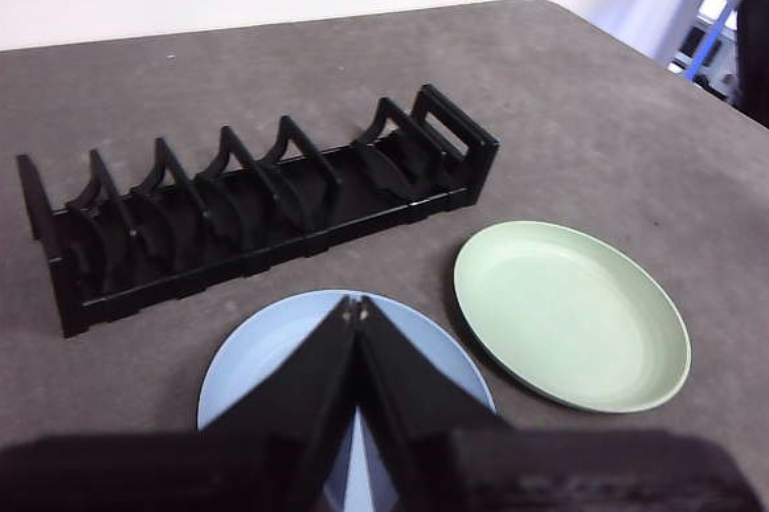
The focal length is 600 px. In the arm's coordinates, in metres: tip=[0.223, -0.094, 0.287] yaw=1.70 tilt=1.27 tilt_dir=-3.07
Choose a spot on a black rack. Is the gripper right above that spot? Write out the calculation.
Black rack: pixel (162, 241)
Going straight down, the gripper lands: below the image
Error right in the image ≈ -0.118 m
Error up in the image ≈ 0.273 m
Image right, in the arm's axes = (cos(yaw), sin(yaw)) = (cos(1.70), sin(1.70)) = (-0.129, 0.992)
Image up, in the arm's axes = (-sin(yaw), cos(yaw)) = (-0.992, -0.129)
Move = error right × image right + error up × image up = -0.118 × (-0.129, 0.992) + 0.273 × (-0.992, -0.129) = (-0.256, -0.152) m
Goal = tip + move = (0.223, -0.094) + (-0.256, -0.152) = (-0.033, -0.246) m
Distance to move = √((-0.256)² + (-0.152)²) = 0.298 m
Lined up (within 0.02 m)? 0.298 ≥ 0.02, so no
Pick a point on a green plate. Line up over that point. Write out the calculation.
Green plate: pixel (559, 306)
Going straight down, the gripper lands: below the image
Error right in the image ≈ 0.226 m
Error up in the image ≈ 0.270 m
Image right, in the arm's axes = (cos(yaw), sin(yaw)) = (cos(1.70), sin(1.70)) = (-0.129, 0.992)
Image up, in the arm's axes = (-sin(yaw), cos(yaw)) = (-0.992, -0.129)
Move = error right × image right + error up × image up = 0.226 × (-0.129, 0.992) + 0.270 × (-0.992, -0.129) = (-0.297, 0.189) m
Goal = tip + move = (0.223, -0.094) + (-0.297, 0.189) = (-0.074, 0.095) m
Distance to move = √((-0.297)² + 0.189²) = 0.352 m
Lined up already (within 0.02 m)? 0.352 ≥ 0.02, so no
